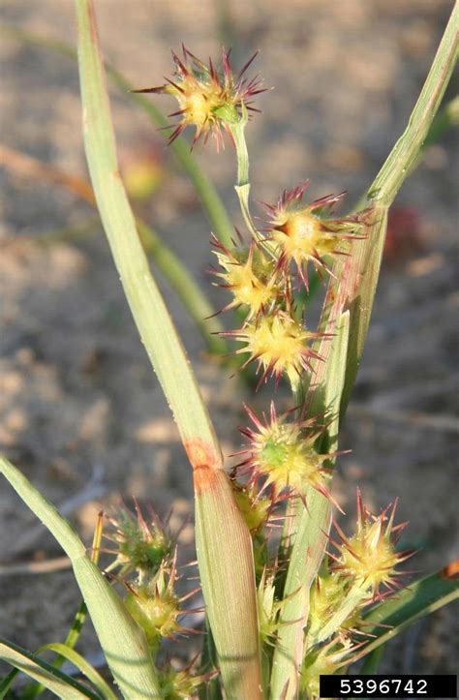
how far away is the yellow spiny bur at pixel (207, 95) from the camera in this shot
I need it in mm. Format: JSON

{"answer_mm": 97}

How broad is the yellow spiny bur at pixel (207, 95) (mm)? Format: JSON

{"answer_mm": 10}

